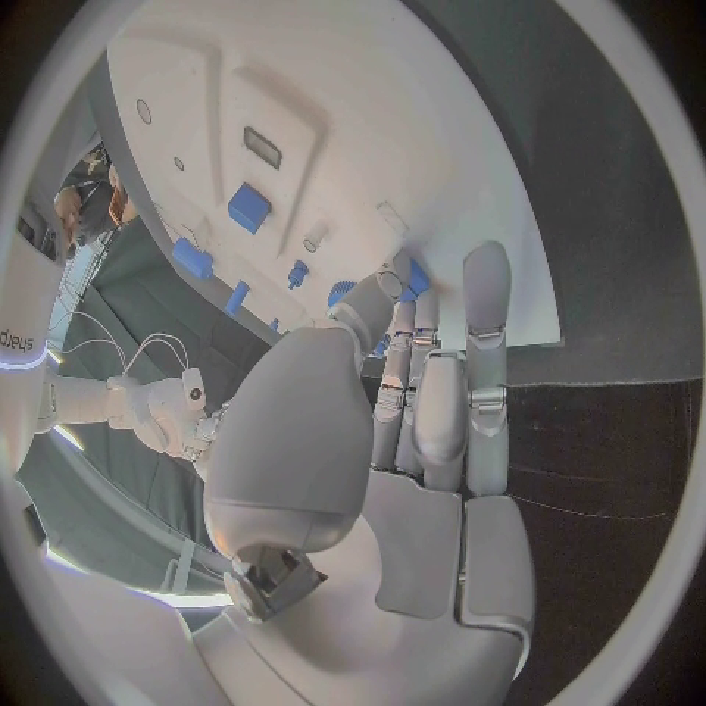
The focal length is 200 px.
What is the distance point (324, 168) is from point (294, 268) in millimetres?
91

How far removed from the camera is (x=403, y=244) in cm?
10.9

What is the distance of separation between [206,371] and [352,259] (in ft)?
3.956

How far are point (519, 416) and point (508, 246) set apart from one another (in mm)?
562

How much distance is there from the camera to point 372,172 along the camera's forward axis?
3.18 inches

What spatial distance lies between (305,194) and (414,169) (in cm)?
6.7

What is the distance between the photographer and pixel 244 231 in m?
0.156

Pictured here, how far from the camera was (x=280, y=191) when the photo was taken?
9.9 cm

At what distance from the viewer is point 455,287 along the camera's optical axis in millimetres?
117

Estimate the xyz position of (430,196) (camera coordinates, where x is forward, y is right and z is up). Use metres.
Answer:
(0.079, 0.035, 0.060)

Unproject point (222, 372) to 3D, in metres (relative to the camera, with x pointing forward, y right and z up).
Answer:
(1.015, -0.784, -0.083)

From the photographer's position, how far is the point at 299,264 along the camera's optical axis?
0.166 metres

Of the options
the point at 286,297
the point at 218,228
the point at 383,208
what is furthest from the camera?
the point at 286,297

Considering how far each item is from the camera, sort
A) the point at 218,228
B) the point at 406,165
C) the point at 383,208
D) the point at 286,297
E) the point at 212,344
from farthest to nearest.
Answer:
the point at 212,344
the point at 286,297
the point at 218,228
the point at 383,208
the point at 406,165

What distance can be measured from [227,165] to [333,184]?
83 mm

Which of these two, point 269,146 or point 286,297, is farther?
point 286,297

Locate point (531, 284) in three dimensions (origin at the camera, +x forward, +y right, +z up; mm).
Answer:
(85, 99, 32)

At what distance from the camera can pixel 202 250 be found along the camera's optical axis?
0.212 metres

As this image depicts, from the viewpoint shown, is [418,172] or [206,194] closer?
[418,172]

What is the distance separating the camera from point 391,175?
0.079m

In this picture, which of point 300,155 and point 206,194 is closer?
point 300,155

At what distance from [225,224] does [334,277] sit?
0.408 ft

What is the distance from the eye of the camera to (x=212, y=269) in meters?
0.287
